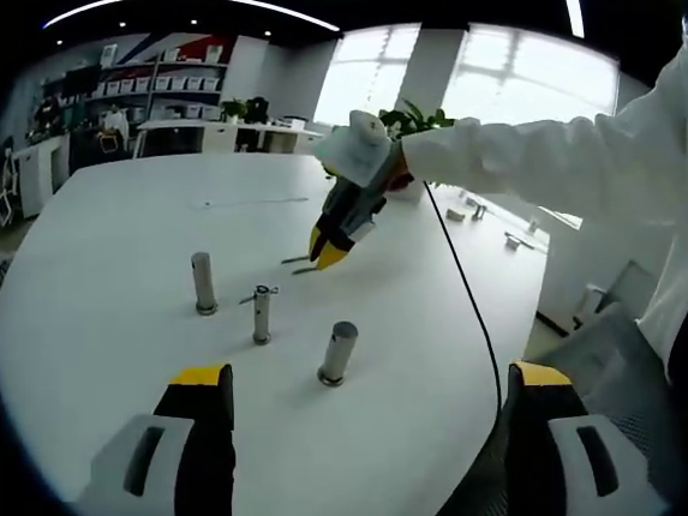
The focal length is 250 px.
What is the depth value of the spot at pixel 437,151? Roughly 249 mm.
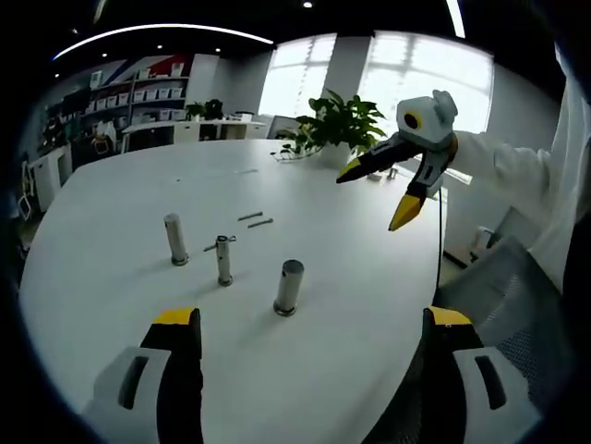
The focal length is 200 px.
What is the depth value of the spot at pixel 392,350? Roughly 174 mm.
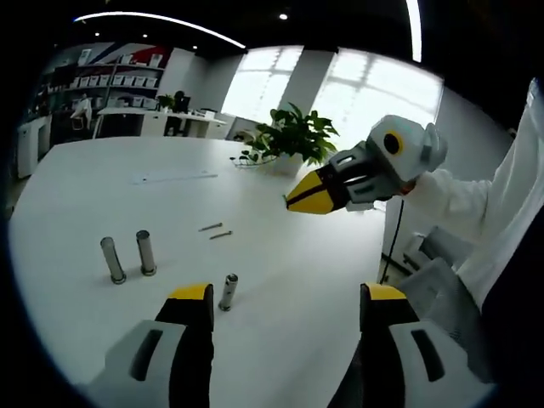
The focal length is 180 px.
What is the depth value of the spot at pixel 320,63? Roughly 2198 mm.
